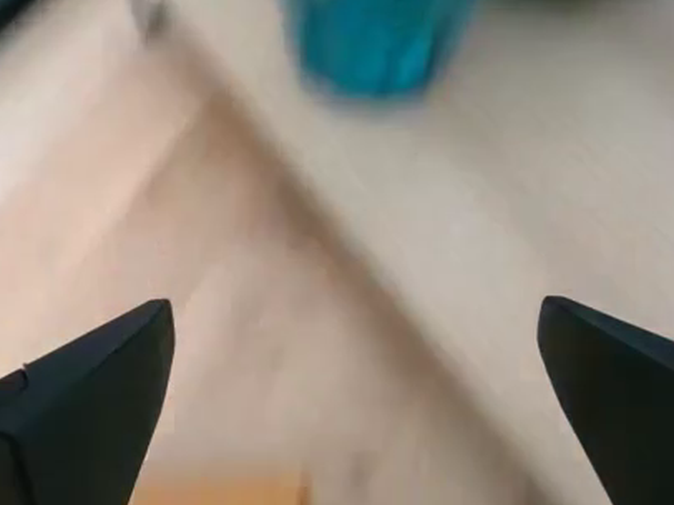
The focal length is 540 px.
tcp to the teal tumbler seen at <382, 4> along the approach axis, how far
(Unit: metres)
0.075 metres.
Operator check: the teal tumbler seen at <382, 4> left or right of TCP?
Right.
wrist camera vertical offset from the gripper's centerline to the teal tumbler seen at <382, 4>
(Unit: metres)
0.065 metres up.
